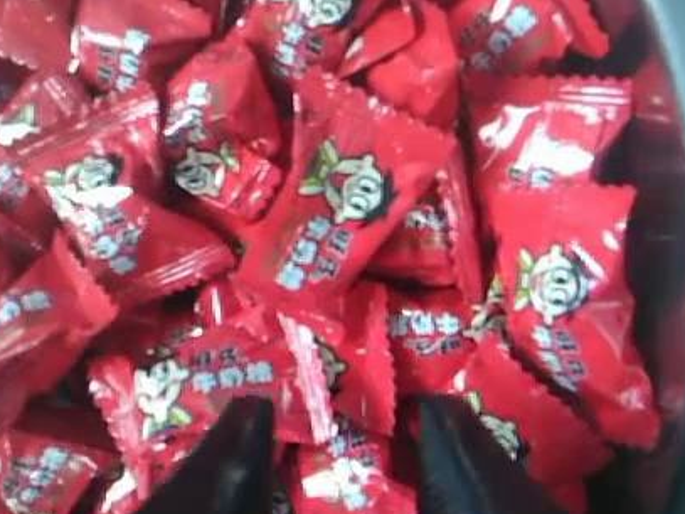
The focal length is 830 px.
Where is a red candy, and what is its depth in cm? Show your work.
Position in the image: (564, 233)
Edge pixels: (561, 186), (586, 405)
Span in pixels = √((586 − 561)² + (405 − 186)²) = 220 px
True span ≈ 3.7 cm
Distance = focal length × true span / span in pixels = 830 × 3.7 / 220 = 14.0 cm
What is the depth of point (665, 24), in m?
0.121
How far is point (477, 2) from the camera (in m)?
0.148
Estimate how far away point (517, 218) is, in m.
0.146
